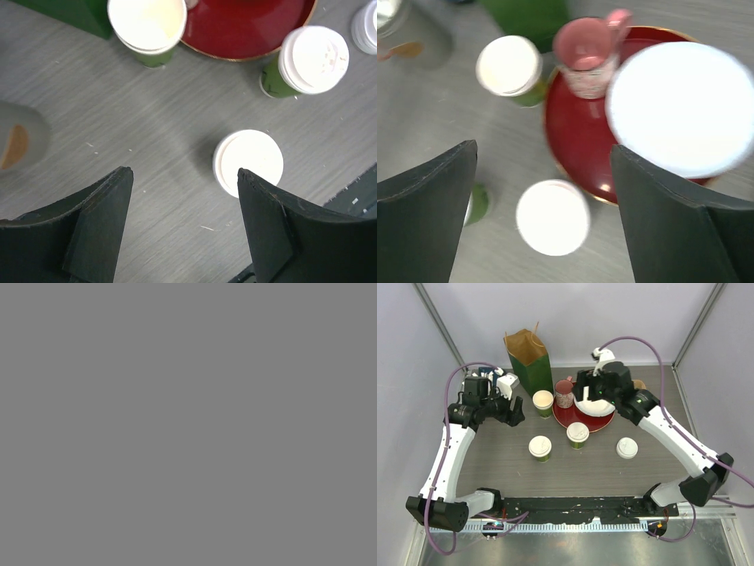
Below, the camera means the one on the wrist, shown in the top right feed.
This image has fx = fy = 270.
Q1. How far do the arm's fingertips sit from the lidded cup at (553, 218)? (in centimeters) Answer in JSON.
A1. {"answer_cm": 20.0}

